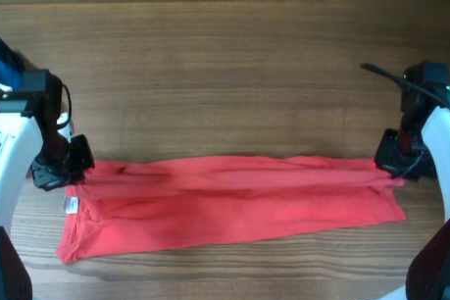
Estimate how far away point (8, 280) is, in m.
0.437
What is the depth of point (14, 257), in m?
0.453
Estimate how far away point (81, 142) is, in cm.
75.2
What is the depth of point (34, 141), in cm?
56.5
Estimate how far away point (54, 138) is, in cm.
66.2
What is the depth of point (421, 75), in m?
0.666
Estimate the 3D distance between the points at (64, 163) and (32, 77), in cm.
13.8
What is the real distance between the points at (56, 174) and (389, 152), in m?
0.555
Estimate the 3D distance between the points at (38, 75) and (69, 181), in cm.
18.3
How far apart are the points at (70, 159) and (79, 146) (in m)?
0.039
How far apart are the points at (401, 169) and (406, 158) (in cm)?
3.6
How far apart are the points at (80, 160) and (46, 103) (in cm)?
16.4
